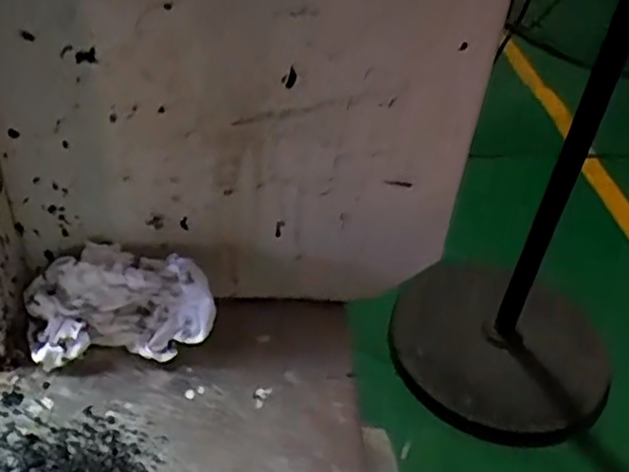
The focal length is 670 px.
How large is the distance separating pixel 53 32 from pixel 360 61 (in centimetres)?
11.3

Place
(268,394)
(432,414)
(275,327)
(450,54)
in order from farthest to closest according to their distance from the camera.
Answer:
1. (432,414)
2. (275,327)
3. (268,394)
4. (450,54)

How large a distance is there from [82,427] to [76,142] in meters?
0.12

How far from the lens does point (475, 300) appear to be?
125.6cm

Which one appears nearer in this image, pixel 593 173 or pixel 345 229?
pixel 345 229

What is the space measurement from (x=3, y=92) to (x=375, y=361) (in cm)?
106.6

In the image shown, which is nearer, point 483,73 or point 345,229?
point 483,73

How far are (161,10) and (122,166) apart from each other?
0.234ft

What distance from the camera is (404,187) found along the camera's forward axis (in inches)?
11.66

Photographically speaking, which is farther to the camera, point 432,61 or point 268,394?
point 268,394

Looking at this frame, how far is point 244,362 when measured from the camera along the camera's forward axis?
31.1cm

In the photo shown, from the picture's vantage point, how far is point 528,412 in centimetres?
122.3

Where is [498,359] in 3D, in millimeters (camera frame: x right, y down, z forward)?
(345, 232, 1260)

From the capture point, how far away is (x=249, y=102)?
10.47 inches

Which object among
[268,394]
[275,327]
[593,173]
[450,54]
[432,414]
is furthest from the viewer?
[593,173]

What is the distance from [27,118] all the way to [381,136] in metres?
0.14

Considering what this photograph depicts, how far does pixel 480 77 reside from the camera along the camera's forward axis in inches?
10.64

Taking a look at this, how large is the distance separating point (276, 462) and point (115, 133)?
0.485ft

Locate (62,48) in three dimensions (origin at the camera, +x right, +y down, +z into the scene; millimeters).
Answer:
(-92, -68, 245)

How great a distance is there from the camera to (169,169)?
0.28 metres

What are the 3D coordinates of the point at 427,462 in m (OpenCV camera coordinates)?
(0.194, 0.387, 1.151)

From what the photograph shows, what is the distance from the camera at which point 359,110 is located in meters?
0.27

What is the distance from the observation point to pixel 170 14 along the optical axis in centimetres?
24.0
